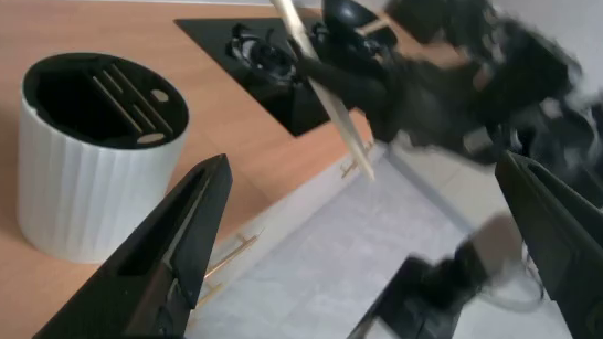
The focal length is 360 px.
Prompt: What's the distance from my viewpoint to the black cooktop, in inches? Digits only.
Response: 37.1

Prompt: How long is the white ribbed cylindrical holder please, in inches? Digits only.
Response: 9.1

Prompt: What's the depth to the white ribbed cylindrical holder, in inches? Digits only.
Response: 12.0

